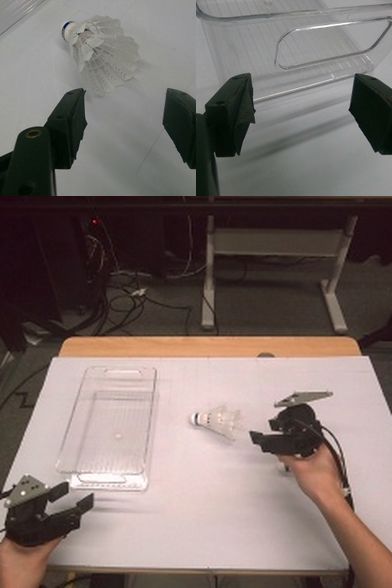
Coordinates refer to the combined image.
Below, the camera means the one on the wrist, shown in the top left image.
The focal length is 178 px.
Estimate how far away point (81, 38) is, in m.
0.163
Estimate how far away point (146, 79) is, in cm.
19.2
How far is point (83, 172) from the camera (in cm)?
15.5
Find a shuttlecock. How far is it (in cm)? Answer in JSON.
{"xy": [100, 54], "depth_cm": 21.0}
